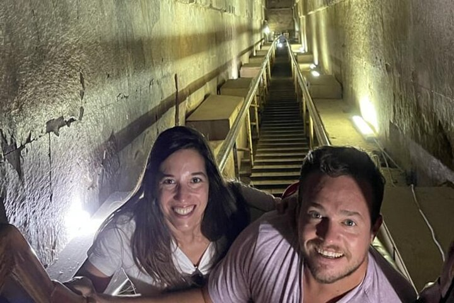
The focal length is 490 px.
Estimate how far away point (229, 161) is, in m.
4.496
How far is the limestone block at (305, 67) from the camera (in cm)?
1182.8
